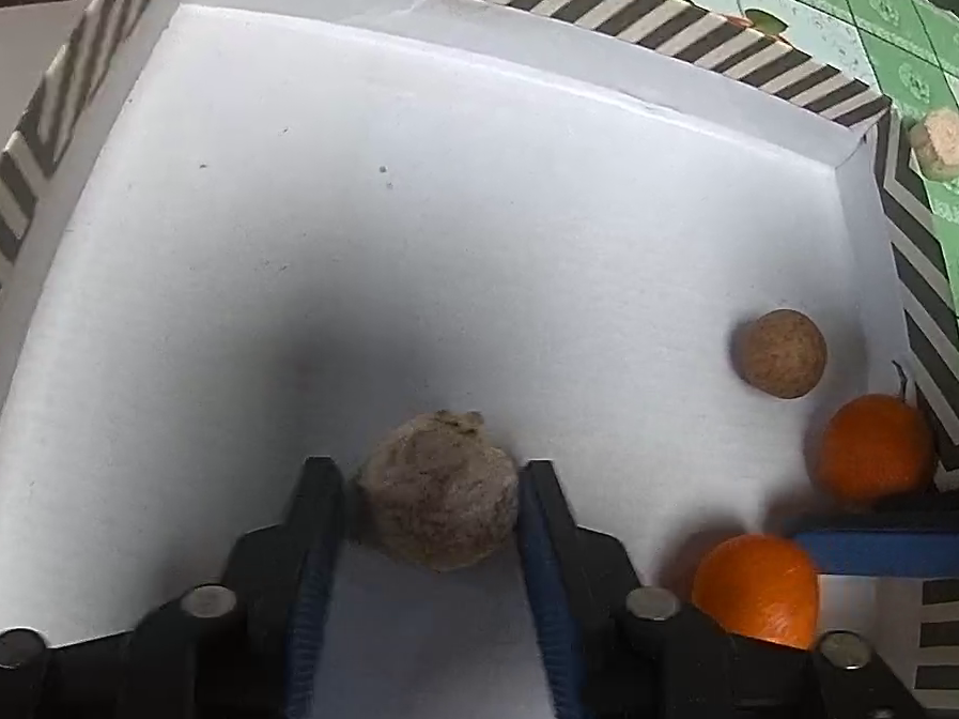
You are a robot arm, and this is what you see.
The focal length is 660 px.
Q1. Would a gripper nudging the small orange fruit near <756, 584> straight to the image's vertical midline push it left or right?
A1. left

Q2. On a mirror-reversed display of this view, which side of the small orange fruit near <756, 584> would the pale rough fruit near <435, 487> show up on, right or left?
A2. right

